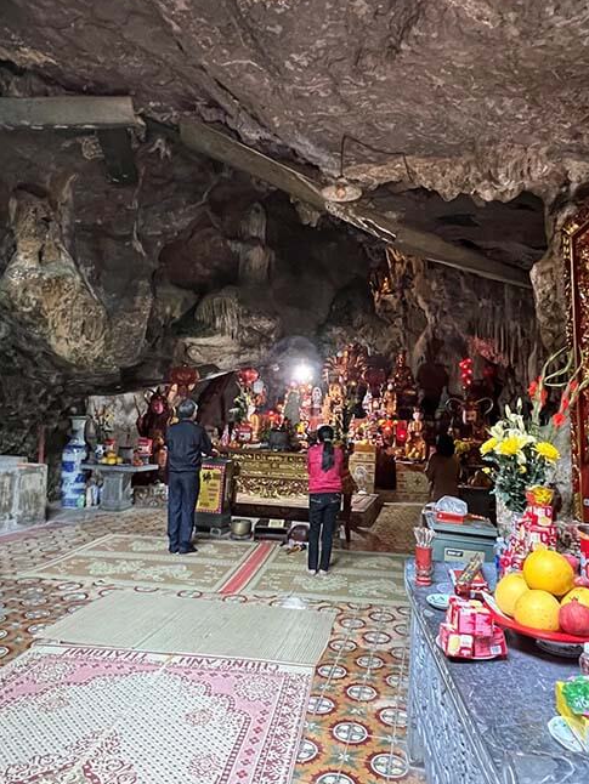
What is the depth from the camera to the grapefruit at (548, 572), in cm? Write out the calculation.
Edge pixels: (522, 567), (575, 582)
Real size across the view ~ 19.0 cm
Size in pixels = sqrt((575 - 522)**2 + (582 - 567)**2) = 55 px
Focal length ~ 490 px
Distance from the camera = focal length * real size / size in pixels = 490 * 19.0 / 55 = 169.3 cm
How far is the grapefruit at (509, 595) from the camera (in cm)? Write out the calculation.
Edge pixels: (521, 573), (498, 610)
Real size across the view ~ 15.4 cm
Size in pixels = sqrt((521 - 498)**2 + (610 - 573)**2) = 44 px
Distance from the camera = focal length * real size / size in pixels = 490 * 15.4 / 44 = 171.5 cm
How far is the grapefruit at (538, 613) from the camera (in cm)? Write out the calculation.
Edge pixels: (512, 613), (559, 613)
Real size across the view ~ 14.9 cm
Size in pixels = 559 - 512 = 47 px
Distance from the camera = focal length * real size / size in pixels = 490 * 14.9 / 47 = 155.3 cm
